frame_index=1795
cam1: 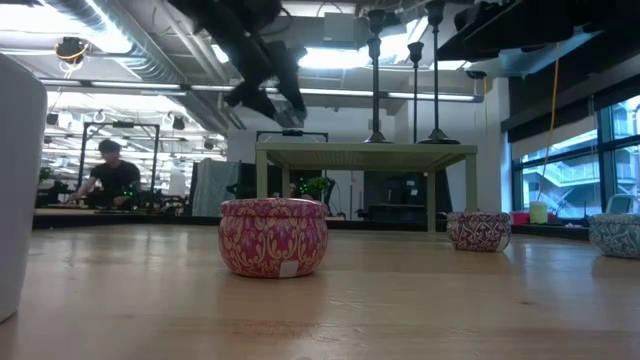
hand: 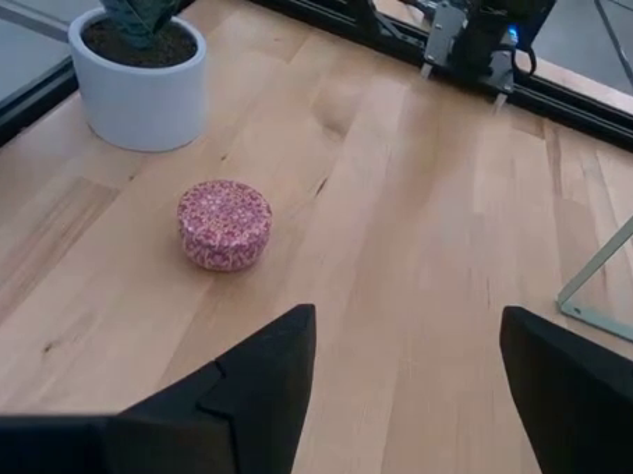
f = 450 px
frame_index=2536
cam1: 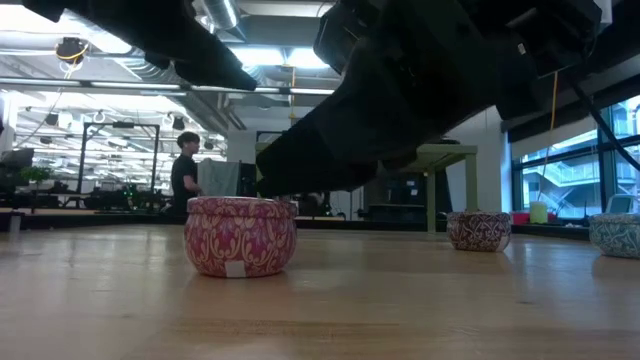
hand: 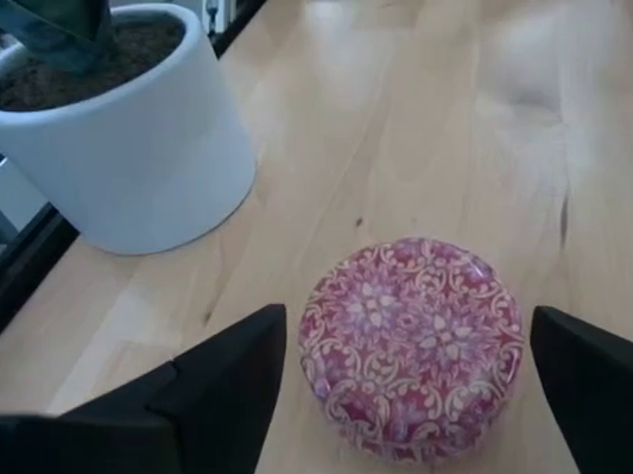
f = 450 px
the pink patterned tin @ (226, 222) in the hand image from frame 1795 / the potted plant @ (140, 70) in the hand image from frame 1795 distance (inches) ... 5
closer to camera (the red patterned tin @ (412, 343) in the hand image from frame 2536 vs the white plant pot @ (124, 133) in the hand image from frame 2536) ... red patterned tin
